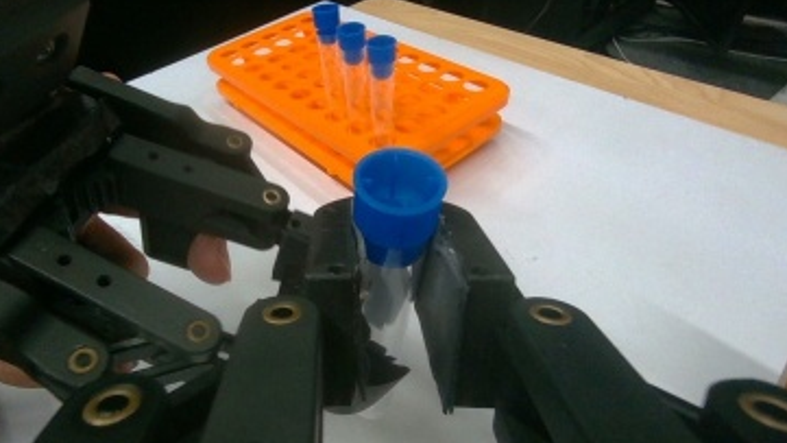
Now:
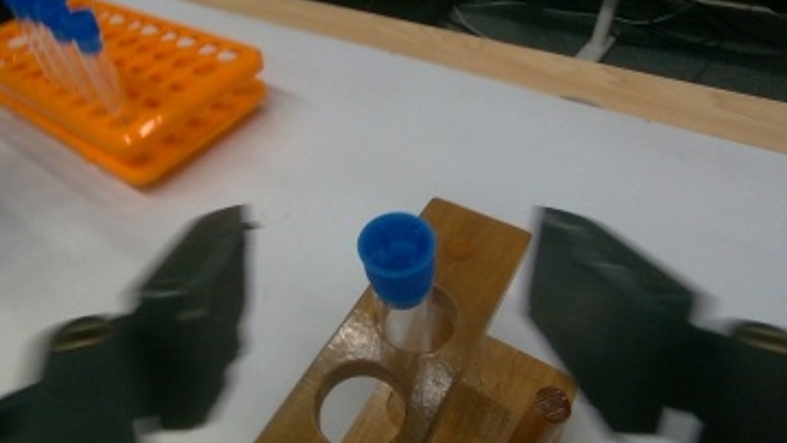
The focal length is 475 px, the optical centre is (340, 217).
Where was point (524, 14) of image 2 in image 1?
[697, 53]
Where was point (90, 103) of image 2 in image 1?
[345, 119]
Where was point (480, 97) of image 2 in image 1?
[742, 158]
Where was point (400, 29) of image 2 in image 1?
[620, 70]
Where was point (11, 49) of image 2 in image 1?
[257, 57]
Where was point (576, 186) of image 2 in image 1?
out of view
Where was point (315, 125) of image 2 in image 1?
[548, 165]
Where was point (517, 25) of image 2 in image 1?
[687, 64]
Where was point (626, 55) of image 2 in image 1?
out of view
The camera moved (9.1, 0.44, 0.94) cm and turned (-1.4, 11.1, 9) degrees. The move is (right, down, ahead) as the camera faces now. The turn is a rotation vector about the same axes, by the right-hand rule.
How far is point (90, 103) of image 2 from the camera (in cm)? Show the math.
Same point in image 1: (345, 119)
Lens distortion: small
Corrected for the turn = (345, 119) rotated by (1.4, -11.1, -9) degrees = (235, 113)
Shift in x = 235 − 90 = 145 px
Pixels from centre = 235 − 340 = -105 px
Depth = (focal length × move right − pixels from centre × move ahead) ÷ shift = (475 × 9.1 − (-105) × 0.94) ÷ 145 = (4322.5 − (-98.7)) ÷ 145 = 4421.2 ÷ 145 = 30.5 cm
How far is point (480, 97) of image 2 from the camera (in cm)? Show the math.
Same point in image 1: (742, 158)
Lens distortion: small
Corrected for the turn = (742, 158) rotated by (1.4, -11.1, -9) degrees = (594, 106)
Shift in x = 594 − 480 = 114 px
Pixels from centre = 594 − 340 = 254 px
Depth = (focal length × move right − pixels from centre × move ahead) ÷ shift = (475 × 9.1 − 254 × 0.94) ÷ 114 = (4322.5 − 238.76) ÷ 114 = 4083.74 ÷ 114 = 35.8 cm
